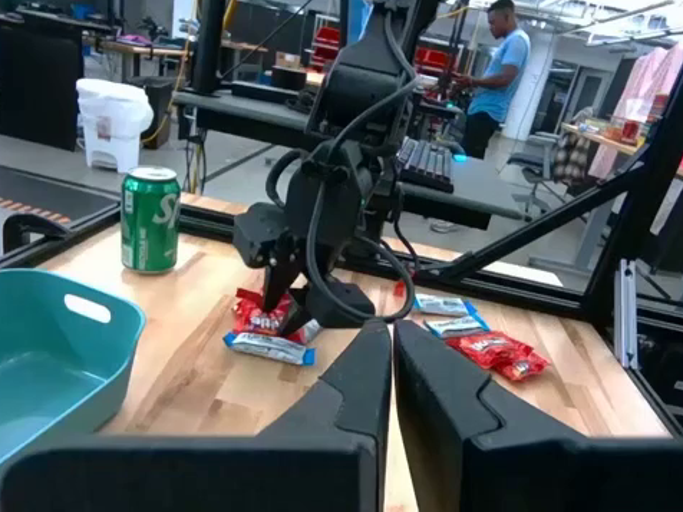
[INFO] the teal bin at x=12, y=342 lateral side vs the fingertips: left
[INFO] Camera frame vertical offset sign from the tool axis for the teal bin: down
[INFO] gripper advance needed to reach the teal bin (millimeters): 240
